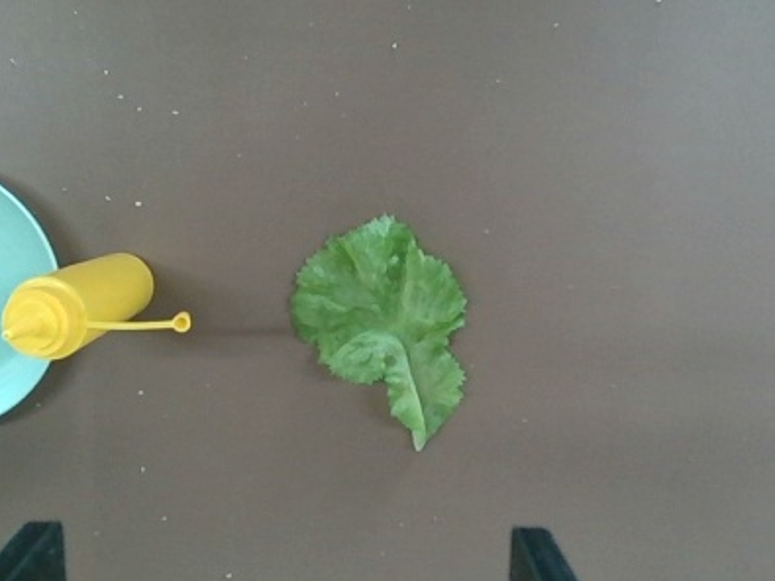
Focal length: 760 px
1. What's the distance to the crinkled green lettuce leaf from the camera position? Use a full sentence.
The range from the camera to the crinkled green lettuce leaf is 550 millimeters.
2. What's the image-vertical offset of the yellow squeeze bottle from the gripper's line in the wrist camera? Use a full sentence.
To line the gripper up with the yellow squeeze bottle in its own frame, it must move 11 millimeters up.
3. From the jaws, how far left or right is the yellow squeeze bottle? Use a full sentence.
The lateral shift required before the jaws line up with the yellow squeeze bottle is 133 millimeters left.
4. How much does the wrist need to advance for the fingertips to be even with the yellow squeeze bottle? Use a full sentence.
For the fingertips to be even with the yellow squeeze bottle, the arm must advance 253 millimeters.
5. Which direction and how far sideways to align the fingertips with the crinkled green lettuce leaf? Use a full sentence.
For the fingers to line up with the crinkled green lettuce leaf, the hand should shift 44 millimeters right.
